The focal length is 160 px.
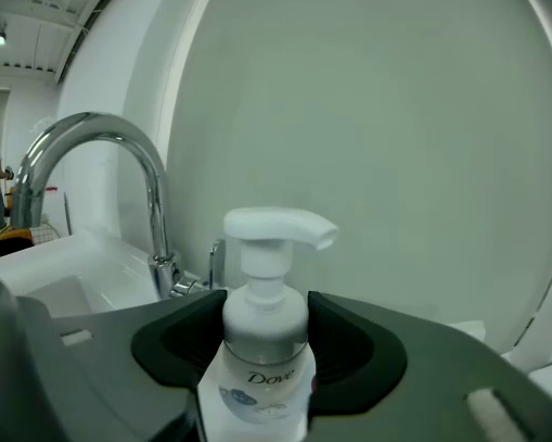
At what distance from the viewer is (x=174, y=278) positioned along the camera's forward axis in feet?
0.57

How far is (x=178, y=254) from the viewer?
188 millimetres

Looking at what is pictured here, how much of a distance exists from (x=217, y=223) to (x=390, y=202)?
1.233 feet

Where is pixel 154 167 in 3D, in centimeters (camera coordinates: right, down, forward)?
(-12.0, -5.2, 13.4)

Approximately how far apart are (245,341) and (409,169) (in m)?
0.35

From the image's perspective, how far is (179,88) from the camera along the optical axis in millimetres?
335

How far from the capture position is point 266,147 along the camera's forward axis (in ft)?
1.02

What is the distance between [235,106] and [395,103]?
326 millimetres

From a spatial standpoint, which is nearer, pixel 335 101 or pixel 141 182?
pixel 335 101

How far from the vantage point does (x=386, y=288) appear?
300 mm

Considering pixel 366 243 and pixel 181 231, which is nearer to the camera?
pixel 366 243

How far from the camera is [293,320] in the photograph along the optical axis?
78 mm

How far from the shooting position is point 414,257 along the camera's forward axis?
27.3 centimetres

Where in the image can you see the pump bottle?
(265,377)

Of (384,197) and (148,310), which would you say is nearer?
(148,310)

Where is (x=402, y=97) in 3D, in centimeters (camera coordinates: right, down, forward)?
(24.2, -22.9, 21.6)

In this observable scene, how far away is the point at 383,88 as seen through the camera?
0.22 metres

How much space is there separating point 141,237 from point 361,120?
573 mm
